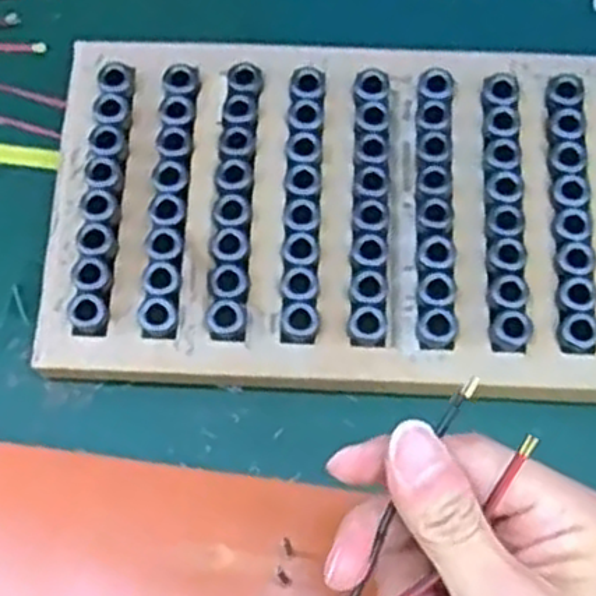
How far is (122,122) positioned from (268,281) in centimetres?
10.9

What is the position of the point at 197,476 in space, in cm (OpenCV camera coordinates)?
(-4.5, 8.1, 41.2)

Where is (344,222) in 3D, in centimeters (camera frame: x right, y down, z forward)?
(2.2, -3.5, 44.0)

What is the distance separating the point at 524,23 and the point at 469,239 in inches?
6.28

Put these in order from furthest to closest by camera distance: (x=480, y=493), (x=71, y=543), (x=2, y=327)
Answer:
(x=2, y=327), (x=71, y=543), (x=480, y=493)

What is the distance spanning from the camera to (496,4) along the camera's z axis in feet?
1.720

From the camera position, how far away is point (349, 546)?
0.941 ft

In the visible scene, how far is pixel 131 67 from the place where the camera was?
0.473 m

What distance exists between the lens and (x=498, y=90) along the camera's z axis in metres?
0.457

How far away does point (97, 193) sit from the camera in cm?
43.8

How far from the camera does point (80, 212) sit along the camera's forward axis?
0.438m

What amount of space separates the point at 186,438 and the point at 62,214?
4.77 inches

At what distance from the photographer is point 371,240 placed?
0.426 metres

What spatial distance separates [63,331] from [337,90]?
176 millimetres

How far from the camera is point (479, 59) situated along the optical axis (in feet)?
1.568

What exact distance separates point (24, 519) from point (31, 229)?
0.470ft

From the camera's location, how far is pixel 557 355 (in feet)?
1.353

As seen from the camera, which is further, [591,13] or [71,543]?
[591,13]

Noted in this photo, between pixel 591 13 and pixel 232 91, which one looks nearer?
pixel 232 91

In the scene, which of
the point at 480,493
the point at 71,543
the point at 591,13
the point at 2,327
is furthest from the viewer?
the point at 591,13

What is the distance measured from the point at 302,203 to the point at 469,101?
0.324ft

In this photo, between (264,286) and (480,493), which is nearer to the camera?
(480,493)

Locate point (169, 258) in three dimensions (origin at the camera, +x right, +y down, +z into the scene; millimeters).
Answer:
(-58, -17, 426)
